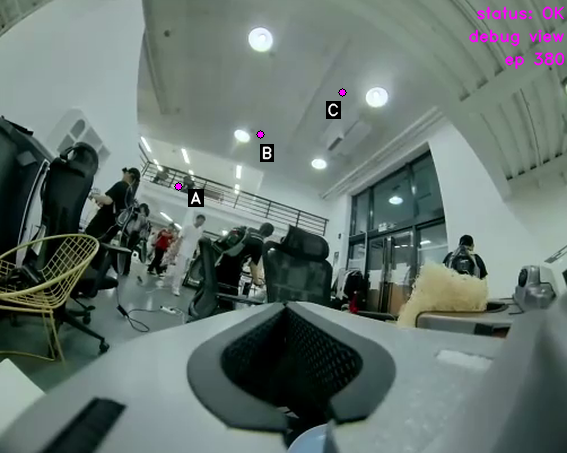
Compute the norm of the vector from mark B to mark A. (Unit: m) roughly 3.49 metres
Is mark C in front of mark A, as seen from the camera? yes
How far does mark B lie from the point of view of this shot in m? roughly 5.52 metres
